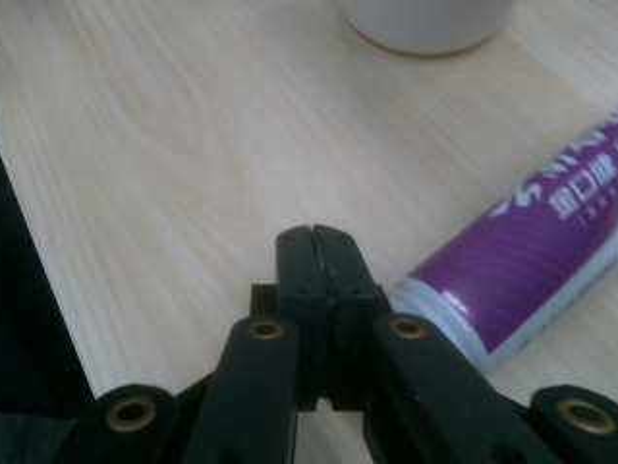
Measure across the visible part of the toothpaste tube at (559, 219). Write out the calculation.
Actual size ≈ 3.1 cm
Edges: (529, 181), (603, 275)
Size in the image = sqrt((603 - 529)^2 + (275 - 181)^2) = 120 px
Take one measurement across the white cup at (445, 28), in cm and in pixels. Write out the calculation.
Actual size ≈ 5.3 cm
Edges: (356, 28), (501, 28)
Size in the image = 501 - 356 = 145 px
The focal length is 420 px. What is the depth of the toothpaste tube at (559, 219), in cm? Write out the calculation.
Depth = focal length * actual size / size in the image = 420 * 3.1 / 120 = 10.8 cm
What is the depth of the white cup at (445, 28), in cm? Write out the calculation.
Depth = focal length * actual size / size in the image = 420 * 5.3 / 145 = 15.4 cm
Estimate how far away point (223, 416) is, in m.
0.052
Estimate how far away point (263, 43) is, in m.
0.172
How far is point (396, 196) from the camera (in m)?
0.138
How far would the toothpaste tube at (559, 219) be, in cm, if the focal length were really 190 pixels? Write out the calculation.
Depth = focal length * actual size / size in the image = 190 * 3.1 / 120 = 4.9 cm
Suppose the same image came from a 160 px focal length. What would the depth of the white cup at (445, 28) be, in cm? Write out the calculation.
Depth = focal length * actual size / size in the image = 160 * 5.3 / 145 = 5.8 cm
